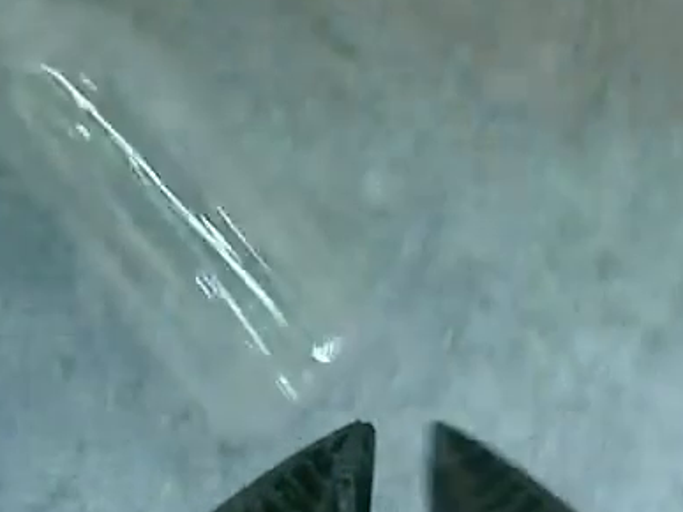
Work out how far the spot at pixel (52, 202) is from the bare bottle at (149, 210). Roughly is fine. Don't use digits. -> Two centimetres
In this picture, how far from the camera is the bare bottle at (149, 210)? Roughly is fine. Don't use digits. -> Twenty centimetres
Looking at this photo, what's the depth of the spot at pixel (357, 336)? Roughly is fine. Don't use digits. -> Nineteen centimetres
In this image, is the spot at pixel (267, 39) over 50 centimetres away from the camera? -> No
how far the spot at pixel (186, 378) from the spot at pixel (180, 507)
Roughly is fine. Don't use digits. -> Three centimetres
